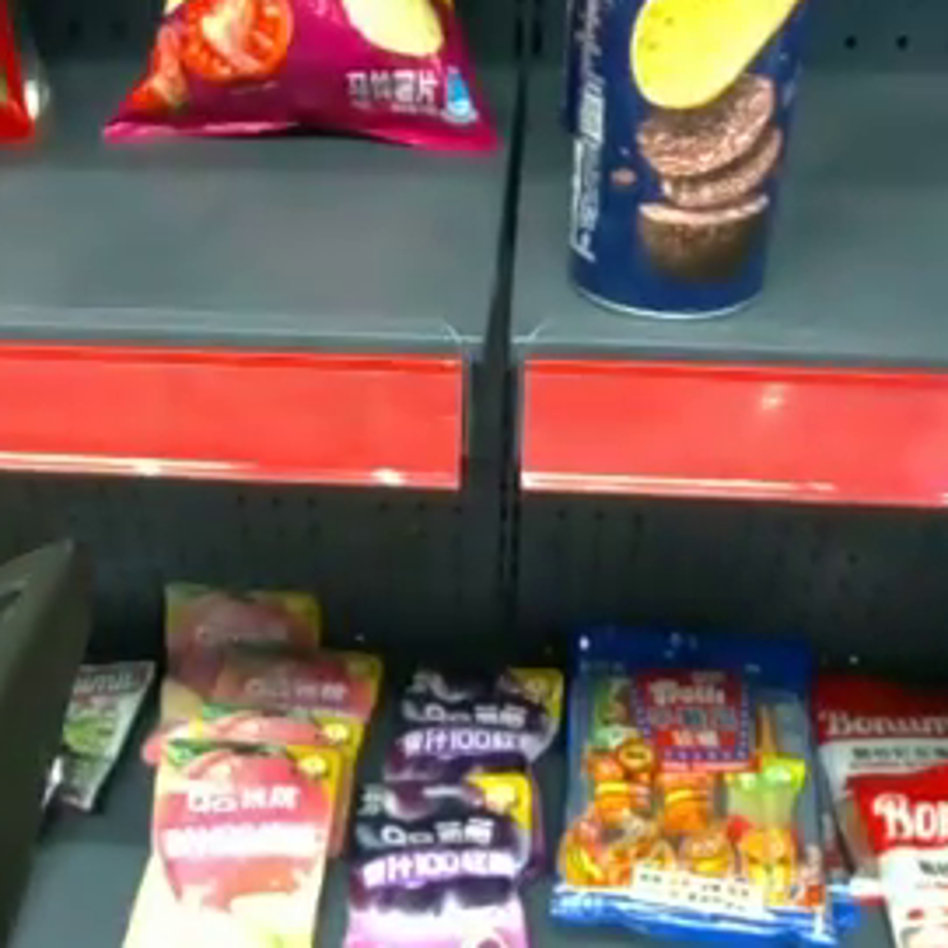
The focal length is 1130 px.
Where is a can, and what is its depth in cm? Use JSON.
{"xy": [683, 54], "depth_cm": 31.2}
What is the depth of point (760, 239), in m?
0.349
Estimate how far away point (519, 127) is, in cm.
50.1
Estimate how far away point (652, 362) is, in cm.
33.9
